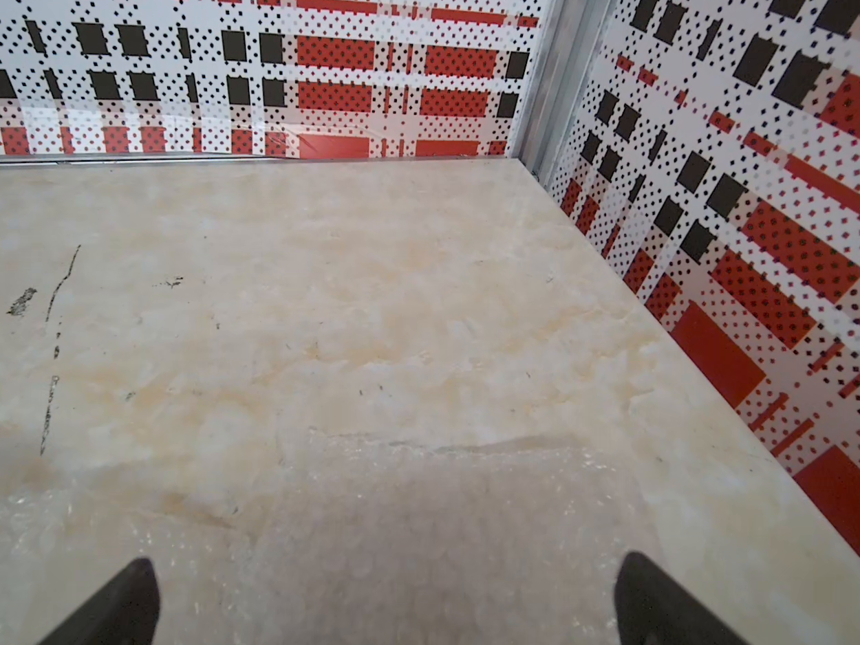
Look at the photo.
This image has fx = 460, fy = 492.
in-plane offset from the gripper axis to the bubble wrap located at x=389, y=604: 0.2 inches right and 3.0 inches down.
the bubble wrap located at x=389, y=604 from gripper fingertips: 3.6 inches.
